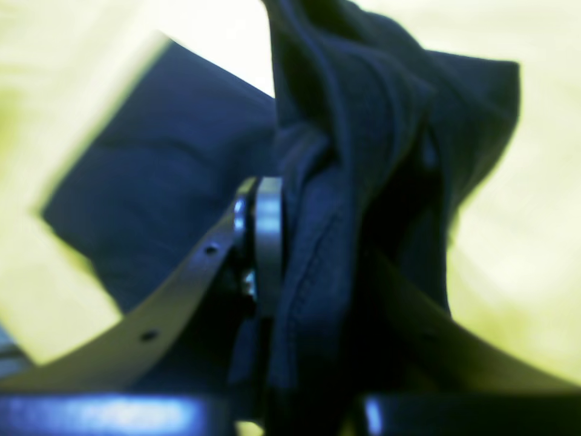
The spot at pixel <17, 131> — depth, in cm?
Approximately 32.0 centimetres
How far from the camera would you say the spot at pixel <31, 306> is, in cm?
Approximately 28.2 centimetres
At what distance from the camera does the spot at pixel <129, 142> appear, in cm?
Approximately 30.3 centimetres
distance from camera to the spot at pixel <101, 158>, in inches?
Approximately 11.9 inches
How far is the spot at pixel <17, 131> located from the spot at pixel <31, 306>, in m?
Approximately 0.172 metres
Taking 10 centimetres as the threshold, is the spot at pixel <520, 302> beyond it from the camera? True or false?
True
